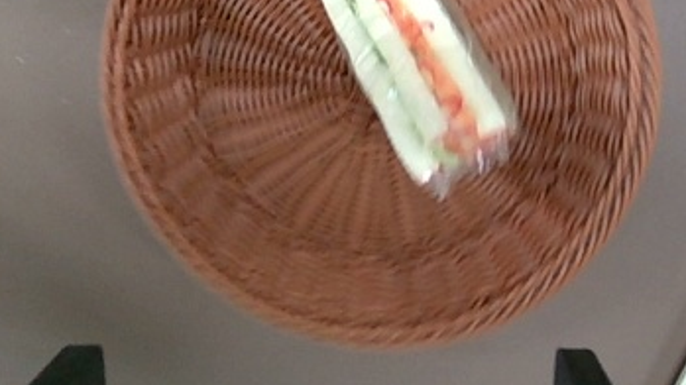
> Could you estimate how far the round reddish-brown wicker basket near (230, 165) is from the fingertips of the gripper?
[a] 969 mm
[b] 175 mm
[c] 309 mm
[d] 548 mm
c
> Is the sandwich located at the right of the gripper, in this picture?
[a] No
[b] Yes
b
> How far does the hand have to reach forward to get level with the sandwich?
[a] 194 mm
[b] 108 mm
a
